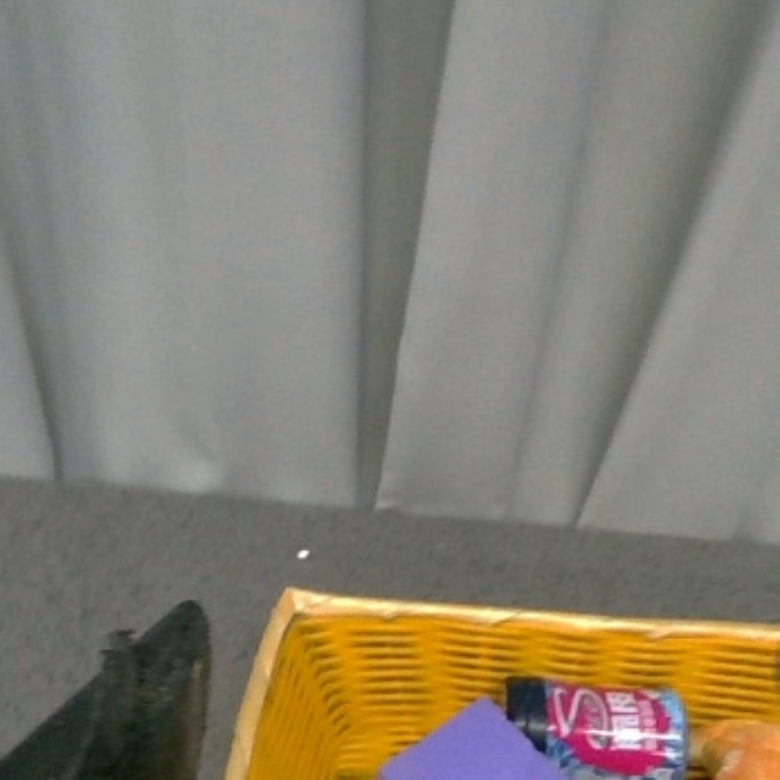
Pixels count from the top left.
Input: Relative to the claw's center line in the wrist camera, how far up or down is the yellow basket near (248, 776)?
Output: 198 millimetres down
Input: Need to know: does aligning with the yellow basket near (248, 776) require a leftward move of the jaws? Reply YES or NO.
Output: YES
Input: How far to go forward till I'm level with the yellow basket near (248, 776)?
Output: about 154 millimetres
